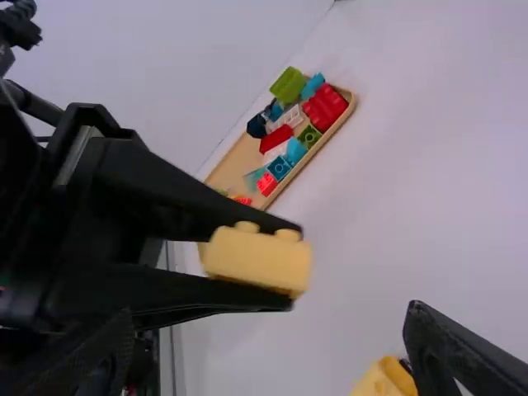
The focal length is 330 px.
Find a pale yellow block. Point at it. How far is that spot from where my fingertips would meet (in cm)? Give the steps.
Where the fingertips would meet: pixel (267, 320), depth: about 9.5 cm
Pale yellow block: pixel (241, 255), depth: about 11.3 cm
Ahead = object depth - fingertip depth = 11.3 - 9.5 = 1.8 cm
Right of the fingertips: about -0.9 cm
Down from the fingertips: about -1.6 cm
Distance = sqrt(ahead^2 + right^2 + down^2) = sqrt(1.8^2 + (-0.9)^2 + (-1.6)^2) = 2.6 cm
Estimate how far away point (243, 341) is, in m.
0.408
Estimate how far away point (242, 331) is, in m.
0.420
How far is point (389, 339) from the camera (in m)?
0.279
